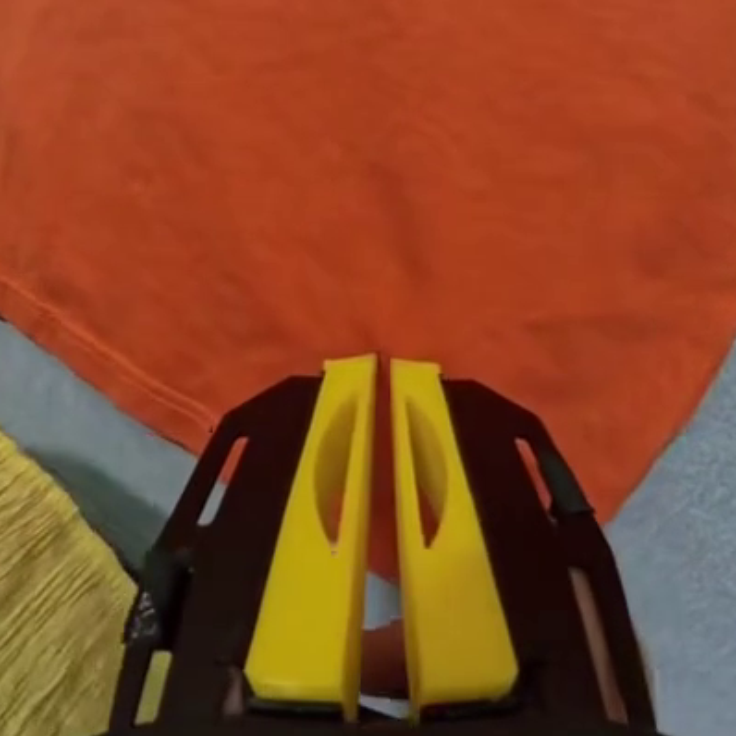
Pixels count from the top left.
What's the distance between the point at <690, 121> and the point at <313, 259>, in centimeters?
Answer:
17.2 centimetres
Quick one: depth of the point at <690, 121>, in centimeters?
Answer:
16.3 centimetres
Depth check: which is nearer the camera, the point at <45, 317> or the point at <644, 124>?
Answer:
the point at <644, 124>
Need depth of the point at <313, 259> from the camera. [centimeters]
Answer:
23.7 centimetres
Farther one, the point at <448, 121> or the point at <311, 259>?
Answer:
the point at <311, 259>
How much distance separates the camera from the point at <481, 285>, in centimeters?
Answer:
21.3 centimetres
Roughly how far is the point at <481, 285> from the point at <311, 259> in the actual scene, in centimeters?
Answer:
8.0 centimetres
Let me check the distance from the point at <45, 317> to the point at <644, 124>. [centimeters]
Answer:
35.7 centimetres
